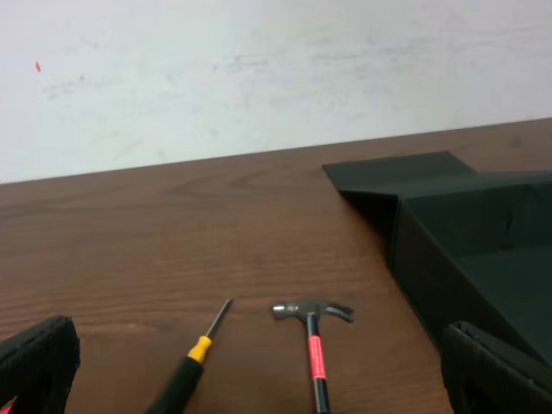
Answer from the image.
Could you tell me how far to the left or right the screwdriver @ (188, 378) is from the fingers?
left by 0.051 metres

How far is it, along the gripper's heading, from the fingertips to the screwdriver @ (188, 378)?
0.111 metres

